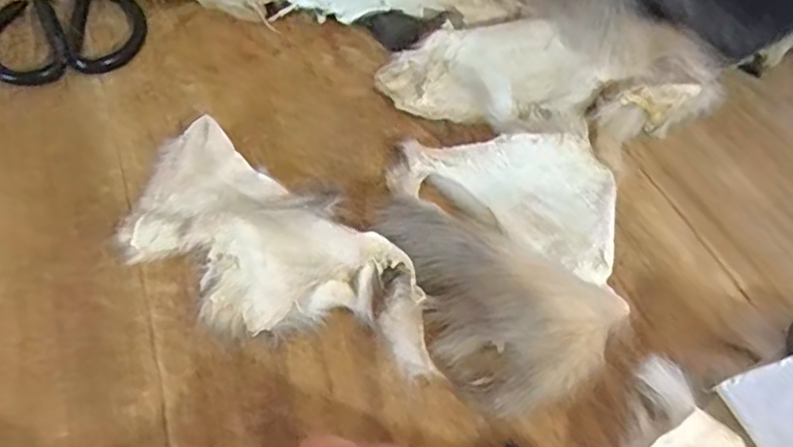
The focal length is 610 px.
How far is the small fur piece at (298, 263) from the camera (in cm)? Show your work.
Edges: (147, 185), (441, 375)
Actual size ≈ 18.9 cm
Apparent size = √((441 - 147)² + (375 - 185)²) = 350 px
Distance from the camera = focal length × actual size / apparent size = 610 × 18.9 / 350 = 32.9 cm
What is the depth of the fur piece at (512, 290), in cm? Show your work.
Edges: (503, 134), (503, 417)
Actual size ≈ 14.5 cm
Apparent size = 417 - 134 = 283 px
Distance from the camera = focal length × actual size / apparent size = 610 × 14.5 / 283 = 31.3 cm
